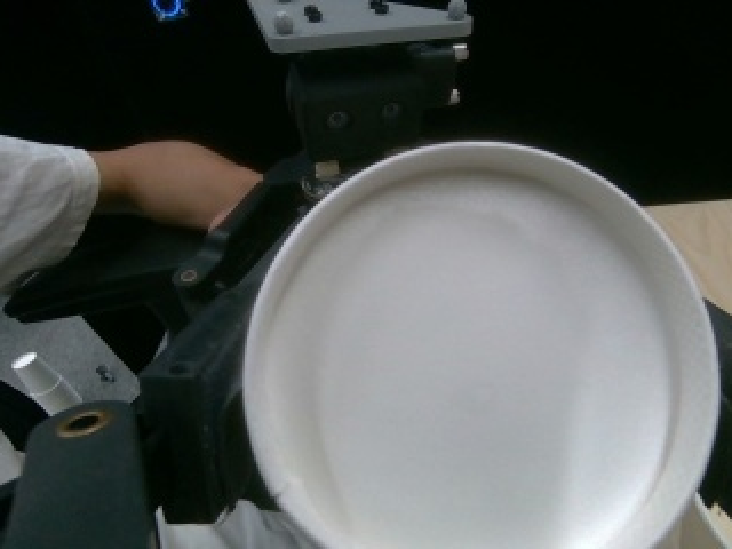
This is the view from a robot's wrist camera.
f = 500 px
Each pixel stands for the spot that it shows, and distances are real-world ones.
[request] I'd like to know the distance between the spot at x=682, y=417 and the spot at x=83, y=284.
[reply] 43.2 cm
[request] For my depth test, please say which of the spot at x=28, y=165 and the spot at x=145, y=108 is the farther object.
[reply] The spot at x=145, y=108
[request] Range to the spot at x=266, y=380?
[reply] 6.9 cm
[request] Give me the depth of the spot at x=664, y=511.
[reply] 6.2 cm
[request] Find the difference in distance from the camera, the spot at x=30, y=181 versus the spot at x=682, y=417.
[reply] 31.3 cm
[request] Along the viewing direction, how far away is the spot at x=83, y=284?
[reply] 40.7 cm
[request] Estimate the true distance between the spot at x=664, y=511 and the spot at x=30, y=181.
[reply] 43.5 cm
